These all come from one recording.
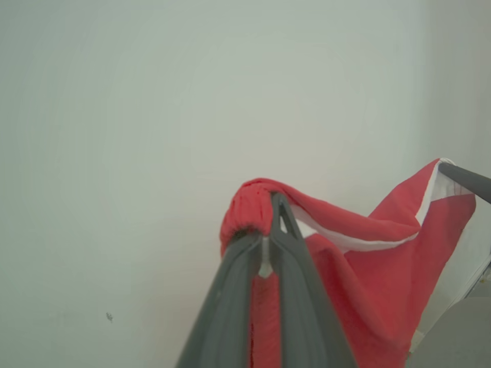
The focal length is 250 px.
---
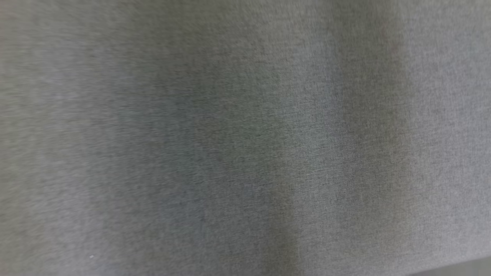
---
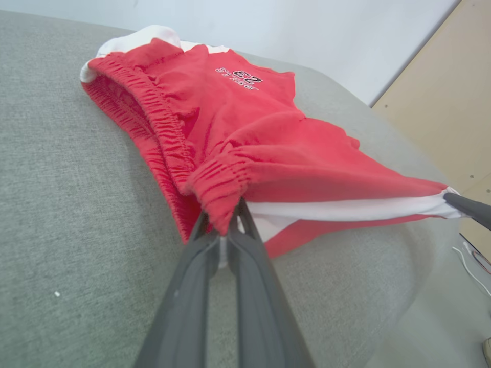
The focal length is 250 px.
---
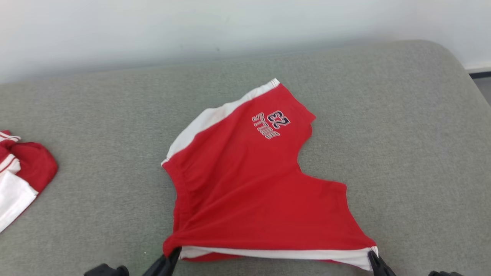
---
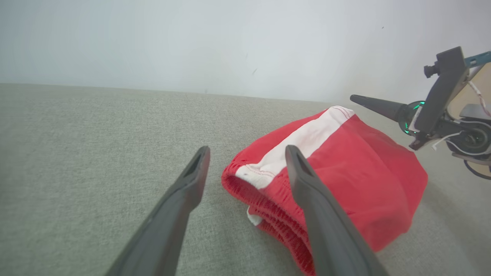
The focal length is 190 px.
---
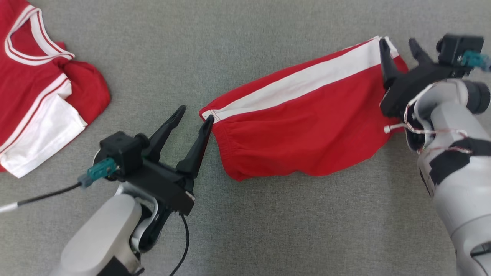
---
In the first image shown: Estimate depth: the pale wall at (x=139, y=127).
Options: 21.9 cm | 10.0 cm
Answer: 21.9 cm
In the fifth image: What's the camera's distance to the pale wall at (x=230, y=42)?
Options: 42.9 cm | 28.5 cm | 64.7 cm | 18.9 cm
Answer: 42.9 cm
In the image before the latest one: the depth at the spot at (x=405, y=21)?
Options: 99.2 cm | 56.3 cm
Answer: 56.3 cm
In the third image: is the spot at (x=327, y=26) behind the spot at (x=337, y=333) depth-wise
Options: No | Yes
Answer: Yes
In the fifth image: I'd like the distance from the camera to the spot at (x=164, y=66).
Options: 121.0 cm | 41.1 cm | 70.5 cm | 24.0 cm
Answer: 41.1 cm
